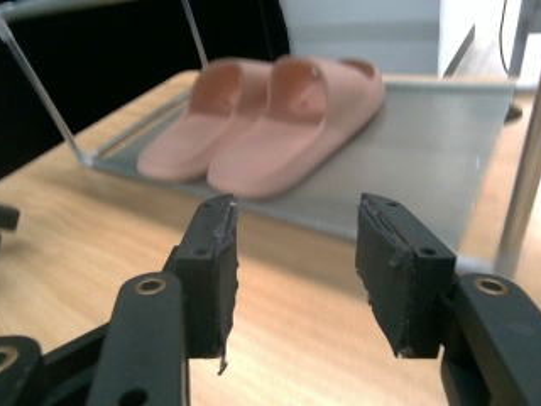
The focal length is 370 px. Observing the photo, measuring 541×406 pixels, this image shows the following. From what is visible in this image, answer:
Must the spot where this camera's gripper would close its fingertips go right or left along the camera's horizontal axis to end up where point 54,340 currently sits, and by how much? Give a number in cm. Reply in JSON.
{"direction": "left", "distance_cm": 16.5}

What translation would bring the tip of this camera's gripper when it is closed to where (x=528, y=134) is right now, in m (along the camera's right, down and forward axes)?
(0.106, -0.036, 0.049)

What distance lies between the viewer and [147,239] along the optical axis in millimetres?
334

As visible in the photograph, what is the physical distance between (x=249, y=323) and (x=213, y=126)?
244mm

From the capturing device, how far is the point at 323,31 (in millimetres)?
1755

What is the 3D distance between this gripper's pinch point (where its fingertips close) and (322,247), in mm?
170

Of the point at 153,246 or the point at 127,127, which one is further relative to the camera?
the point at 127,127

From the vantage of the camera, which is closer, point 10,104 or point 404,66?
point 10,104

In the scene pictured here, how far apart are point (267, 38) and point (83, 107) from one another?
35.83 inches

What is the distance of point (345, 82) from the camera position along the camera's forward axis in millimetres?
365

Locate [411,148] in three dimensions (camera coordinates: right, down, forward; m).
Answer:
(0.132, -0.051, 0.345)

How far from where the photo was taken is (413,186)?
304mm

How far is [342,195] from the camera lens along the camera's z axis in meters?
0.32

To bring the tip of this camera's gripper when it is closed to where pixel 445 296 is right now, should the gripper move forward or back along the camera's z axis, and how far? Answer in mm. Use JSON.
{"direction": "back", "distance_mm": 39}

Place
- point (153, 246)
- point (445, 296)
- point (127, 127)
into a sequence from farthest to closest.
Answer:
point (127, 127) → point (153, 246) → point (445, 296)

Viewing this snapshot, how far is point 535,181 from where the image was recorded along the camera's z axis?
17.1 cm

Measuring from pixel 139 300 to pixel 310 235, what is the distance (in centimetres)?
23.2

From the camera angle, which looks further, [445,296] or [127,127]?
[127,127]

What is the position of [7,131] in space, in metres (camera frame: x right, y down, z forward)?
(-0.771, -0.211, 1.061)

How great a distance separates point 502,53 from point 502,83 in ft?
5.99

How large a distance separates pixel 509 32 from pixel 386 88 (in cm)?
207.8

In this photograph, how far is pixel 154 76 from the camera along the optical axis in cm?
137.9

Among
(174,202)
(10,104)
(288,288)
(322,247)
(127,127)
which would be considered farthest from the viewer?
(10,104)

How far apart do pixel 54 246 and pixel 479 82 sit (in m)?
0.48

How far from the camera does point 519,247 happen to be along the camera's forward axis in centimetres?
20.0

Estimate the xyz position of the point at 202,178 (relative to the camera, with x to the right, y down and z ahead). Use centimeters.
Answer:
(-7.1, -2.5, 37.8)

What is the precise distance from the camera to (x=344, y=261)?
264 millimetres
